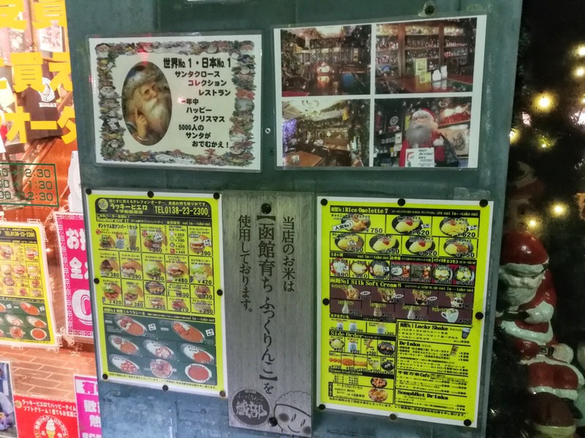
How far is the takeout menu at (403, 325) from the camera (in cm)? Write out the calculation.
Edges: (403, 198), (403, 418)
Actual size ≈ 34.9 cm
Apparent size = 418 - 198 = 220 px
Focal length ≈ 460 px
Distance from the camera = focal length * actual size / apparent size = 460 * 34.9 / 220 = 73.0 cm
